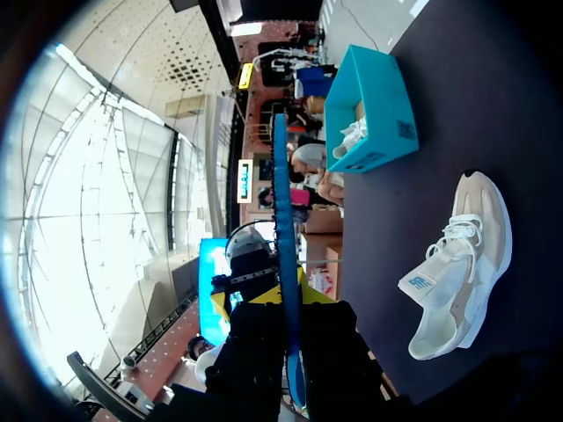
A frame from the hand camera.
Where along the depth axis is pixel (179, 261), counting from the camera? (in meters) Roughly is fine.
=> Roughly 5.21 meters from the viewpoint.
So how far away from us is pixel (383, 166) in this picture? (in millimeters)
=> Depth: 505 millimeters.
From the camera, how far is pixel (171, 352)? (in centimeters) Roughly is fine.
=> Around 201 centimeters.
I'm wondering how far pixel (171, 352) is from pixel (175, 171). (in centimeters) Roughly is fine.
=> 548 centimeters
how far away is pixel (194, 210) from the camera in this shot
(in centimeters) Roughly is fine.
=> Roughly 579 centimeters from the viewpoint.
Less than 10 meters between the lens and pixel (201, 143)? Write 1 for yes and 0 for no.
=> 1
